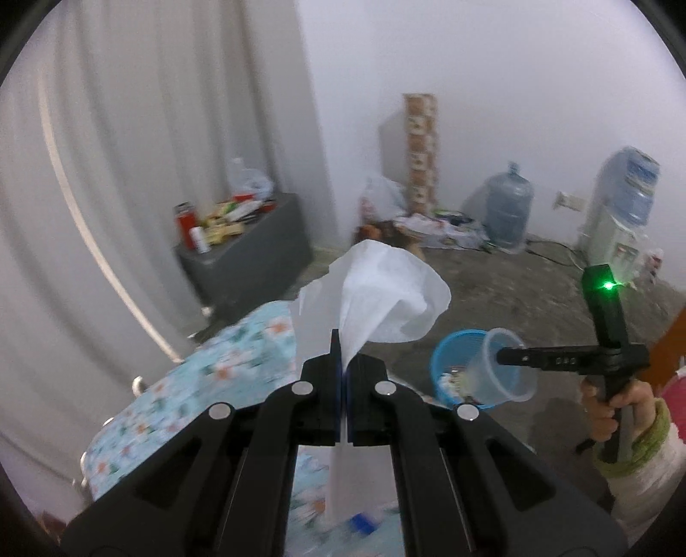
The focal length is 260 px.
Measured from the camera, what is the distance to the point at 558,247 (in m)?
1.29

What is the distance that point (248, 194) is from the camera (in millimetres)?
1172

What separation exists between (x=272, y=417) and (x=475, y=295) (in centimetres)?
123.7

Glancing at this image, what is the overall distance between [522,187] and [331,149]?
3.357 feet

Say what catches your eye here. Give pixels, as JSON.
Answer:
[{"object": "white tissue", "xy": [377, 291]}]

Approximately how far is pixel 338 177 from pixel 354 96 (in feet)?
1.61

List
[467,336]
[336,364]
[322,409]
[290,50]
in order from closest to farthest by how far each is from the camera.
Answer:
[322,409], [336,364], [467,336], [290,50]

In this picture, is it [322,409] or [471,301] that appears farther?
[471,301]

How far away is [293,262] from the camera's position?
1.33m

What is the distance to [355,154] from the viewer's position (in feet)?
4.51

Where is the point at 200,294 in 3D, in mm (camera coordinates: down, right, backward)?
(97, -702, -1145)

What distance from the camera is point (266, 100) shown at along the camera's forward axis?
110.4 centimetres

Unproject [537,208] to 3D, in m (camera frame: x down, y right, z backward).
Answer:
(-0.409, 1.194, -1.280)

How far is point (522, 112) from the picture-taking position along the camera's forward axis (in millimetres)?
997

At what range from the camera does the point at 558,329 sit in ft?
2.89

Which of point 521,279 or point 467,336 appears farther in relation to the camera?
point 521,279

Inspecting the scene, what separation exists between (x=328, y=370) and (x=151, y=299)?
1.14 metres

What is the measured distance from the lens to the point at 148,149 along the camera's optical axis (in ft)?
2.59
